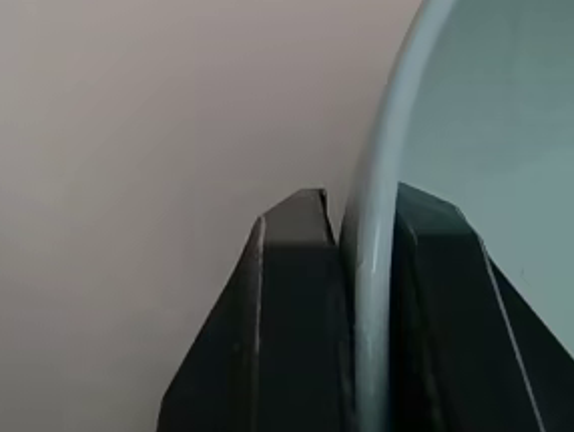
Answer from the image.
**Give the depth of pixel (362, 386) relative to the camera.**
2.7 inches

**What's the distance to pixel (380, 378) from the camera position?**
2.7 inches

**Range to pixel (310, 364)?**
2.4 inches

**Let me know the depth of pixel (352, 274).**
2.9 inches

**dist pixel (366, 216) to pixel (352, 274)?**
0.2 inches

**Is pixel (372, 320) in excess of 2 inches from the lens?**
yes

